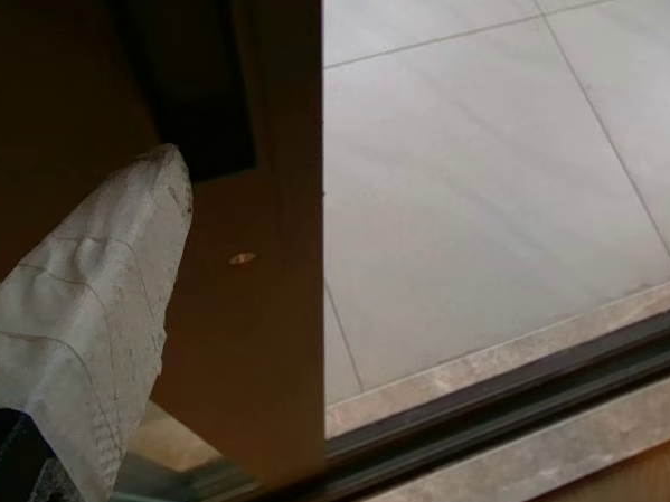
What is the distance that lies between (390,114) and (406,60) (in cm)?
12.8

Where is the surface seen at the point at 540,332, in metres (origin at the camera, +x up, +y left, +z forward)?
(-0.139, -0.348, 1.212)

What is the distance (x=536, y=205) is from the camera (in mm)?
1297

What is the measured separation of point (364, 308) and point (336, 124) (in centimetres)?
35.1

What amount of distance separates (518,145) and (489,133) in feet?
0.20

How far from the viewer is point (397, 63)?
4.576 feet

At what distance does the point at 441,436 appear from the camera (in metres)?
1.13

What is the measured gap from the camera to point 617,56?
4.659 ft

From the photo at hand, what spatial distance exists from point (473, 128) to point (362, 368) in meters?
0.50

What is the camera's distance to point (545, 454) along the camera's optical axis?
1106 millimetres

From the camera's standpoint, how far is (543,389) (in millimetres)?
1159

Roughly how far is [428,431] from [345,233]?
0.36 meters

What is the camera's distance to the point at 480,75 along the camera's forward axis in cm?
139.0

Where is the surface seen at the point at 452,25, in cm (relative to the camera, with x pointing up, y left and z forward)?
(45.7, -23.7, 143.3)

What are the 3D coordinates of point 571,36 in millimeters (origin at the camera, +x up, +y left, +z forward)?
(442, -484, 1432)

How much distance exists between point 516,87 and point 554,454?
0.69 meters

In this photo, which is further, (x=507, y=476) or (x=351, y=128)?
(x=351, y=128)

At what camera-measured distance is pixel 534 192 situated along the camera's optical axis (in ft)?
4.28

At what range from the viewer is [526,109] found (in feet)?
4.48
